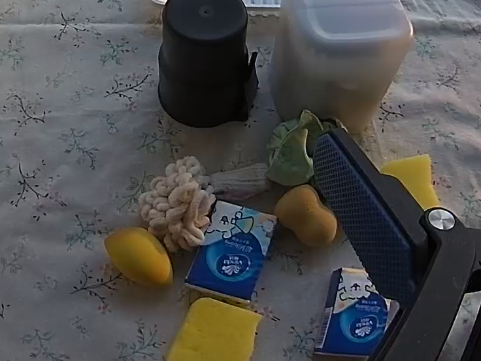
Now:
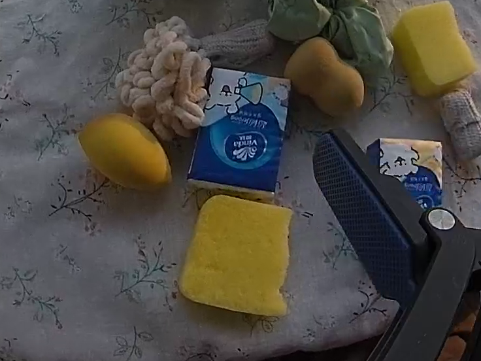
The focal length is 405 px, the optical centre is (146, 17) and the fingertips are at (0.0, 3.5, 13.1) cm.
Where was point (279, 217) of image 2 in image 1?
[251, 319]
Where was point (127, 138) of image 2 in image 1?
[142, 246]
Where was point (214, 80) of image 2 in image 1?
[217, 210]
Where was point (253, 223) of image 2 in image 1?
[230, 322]
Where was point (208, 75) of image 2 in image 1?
[212, 207]
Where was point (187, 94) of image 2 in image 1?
[194, 221]
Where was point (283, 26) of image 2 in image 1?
[278, 175]
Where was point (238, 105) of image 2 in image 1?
[232, 232]
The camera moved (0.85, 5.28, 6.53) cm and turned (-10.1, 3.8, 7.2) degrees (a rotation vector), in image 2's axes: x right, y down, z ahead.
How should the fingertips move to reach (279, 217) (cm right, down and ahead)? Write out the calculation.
Match in image 1: (251, 319)
Lens distortion: too large to triangulate
Estimated depth ≈ 19.6 cm
Right of the camera ≈ 7.4 cm
Down from the camera ≈ 11.1 cm
Offset = (right, down, depth) − fingertips = (7.4, 11.1, 19.6) − (0.0, 3.5, 13.1) = (7.4, 7.6, 6.5) cm
Between the fingers? no
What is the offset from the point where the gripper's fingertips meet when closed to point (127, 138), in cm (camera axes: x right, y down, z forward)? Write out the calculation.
Match in image 1: (142, 246)
Lens distortion: too large to triangulate
Estimated depth ≈ 22.3 cm
Right of the camera ≈ -1.1 cm
Down from the camera ≈ 6.9 cm
Offset = (right, down, depth) − fingertips = (-1.1, 6.9, 22.3) − (0.0, 3.5, 13.1) = (-1.1, 3.4, 9.2) cm
Between the fingers? no
